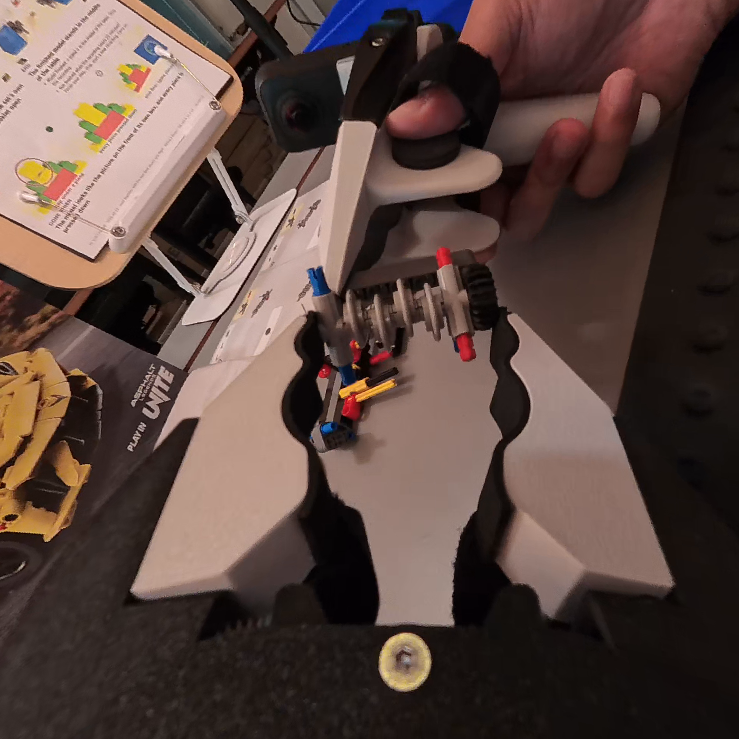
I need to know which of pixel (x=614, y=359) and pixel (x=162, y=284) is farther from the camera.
Pixel (x=162, y=284).
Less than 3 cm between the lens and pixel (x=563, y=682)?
No.
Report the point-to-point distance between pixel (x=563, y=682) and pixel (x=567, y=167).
18.2 cm.
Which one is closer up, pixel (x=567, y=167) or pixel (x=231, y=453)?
Pixel (x=231, y=453).
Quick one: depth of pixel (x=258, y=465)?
8.3 cm.
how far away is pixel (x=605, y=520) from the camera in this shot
6.7 cm.
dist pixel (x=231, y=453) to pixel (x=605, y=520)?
6.9 cm.
